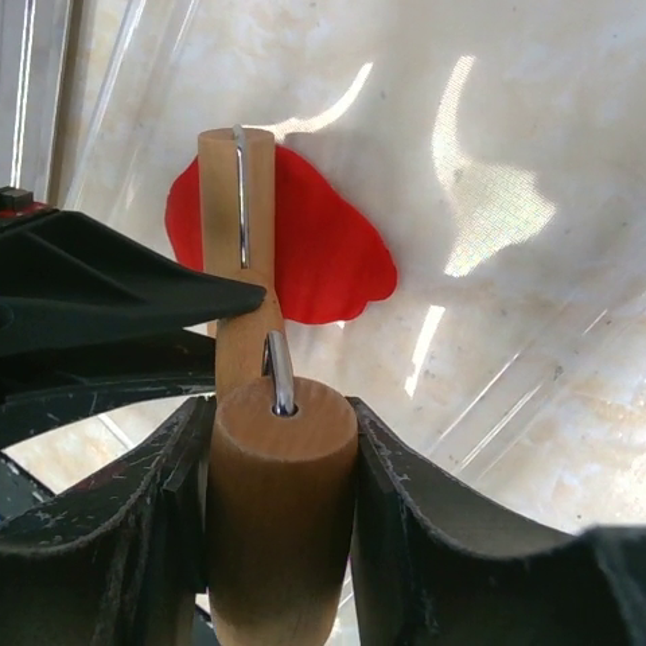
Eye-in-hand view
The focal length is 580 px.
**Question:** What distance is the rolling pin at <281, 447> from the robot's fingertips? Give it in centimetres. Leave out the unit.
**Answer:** 4.3

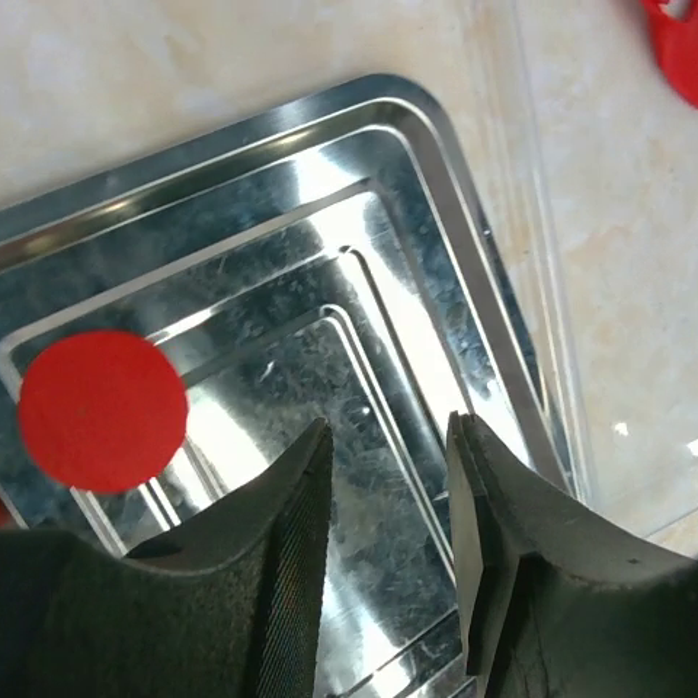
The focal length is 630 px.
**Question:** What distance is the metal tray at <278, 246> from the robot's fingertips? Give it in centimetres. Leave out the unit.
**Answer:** 15.3

